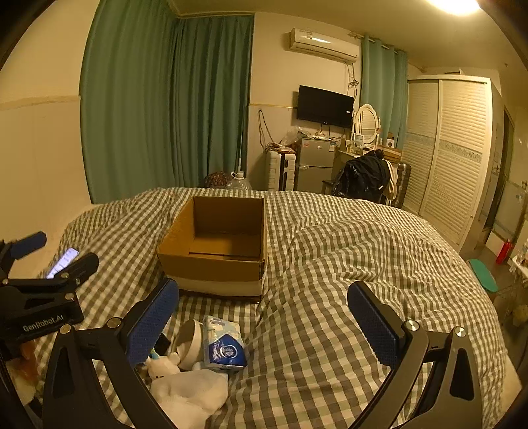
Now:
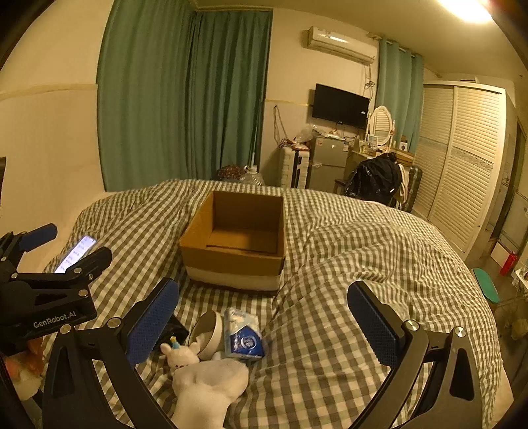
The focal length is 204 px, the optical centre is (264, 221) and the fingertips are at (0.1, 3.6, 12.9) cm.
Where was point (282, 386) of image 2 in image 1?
[261, 399]
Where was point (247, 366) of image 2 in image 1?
[229, 376]
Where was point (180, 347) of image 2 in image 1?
[159, 358]
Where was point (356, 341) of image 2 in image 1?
[342, 347]
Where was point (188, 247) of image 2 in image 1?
[167, 255]
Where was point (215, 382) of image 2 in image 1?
[189, 394]
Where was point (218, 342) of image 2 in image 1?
[197, 351]
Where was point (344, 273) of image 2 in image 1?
[330, 274]
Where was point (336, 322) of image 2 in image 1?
[320, 328]
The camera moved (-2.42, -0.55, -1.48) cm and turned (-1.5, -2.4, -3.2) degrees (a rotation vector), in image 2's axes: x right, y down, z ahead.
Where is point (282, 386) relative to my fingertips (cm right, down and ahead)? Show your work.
Same point in image 1: (261, 399)
Lens distortion: too large to triangulate
Depth by eye ≈ 15.7 cm
Right of the camera ≈ 1.9 cm
Down from the camera ≈ 16.9 cm
From the fingertips = (right, down, depth) − fingertips = (1.9, 16.9, 15.7) − (0.1, 3.6, 12.9) = (1.8, 13.3, 2.8) cm
Between the fingers? no
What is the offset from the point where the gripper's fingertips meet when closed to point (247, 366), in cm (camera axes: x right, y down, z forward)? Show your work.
Same point in image 1: (229, 376)
Lens distortion: too large to triangulate
Depth by eye ≈ 23.4 cm
Right of the camera ≈ -2.3 cm
Down from the camera ≈ 20.4 cm
From the fingertips = (right, down, depth) − fingertips = (-2.3, 20.4, 23.4) − (0.1, 3.6, 12.9) = (-2.4, 16.8, 10.5) cm
Between the fingers? no
